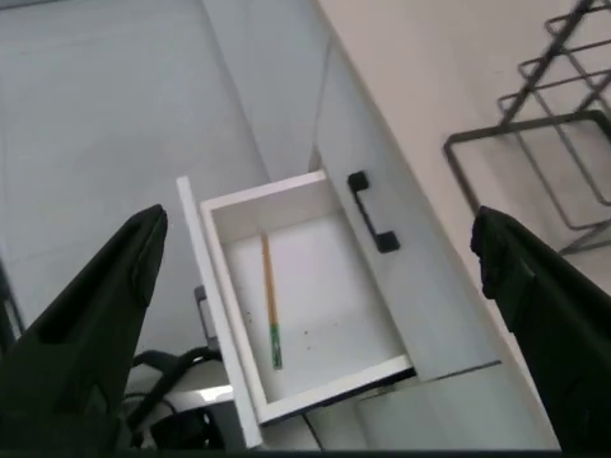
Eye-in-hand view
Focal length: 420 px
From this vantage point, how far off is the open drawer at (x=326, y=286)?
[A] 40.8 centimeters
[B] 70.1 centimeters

B

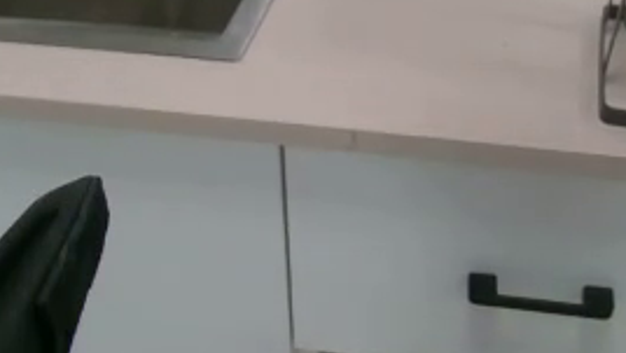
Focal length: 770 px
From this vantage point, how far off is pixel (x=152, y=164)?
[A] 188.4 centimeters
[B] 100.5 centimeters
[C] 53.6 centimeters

C

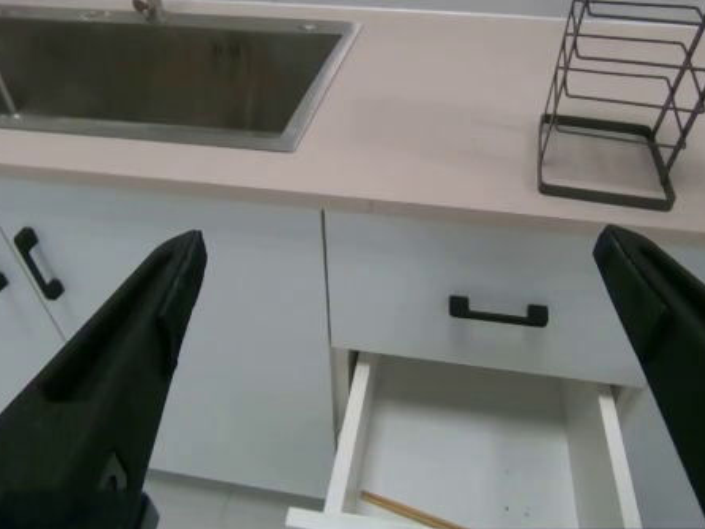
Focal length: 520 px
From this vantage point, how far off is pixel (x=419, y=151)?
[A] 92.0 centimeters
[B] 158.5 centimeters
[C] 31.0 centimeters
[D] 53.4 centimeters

D

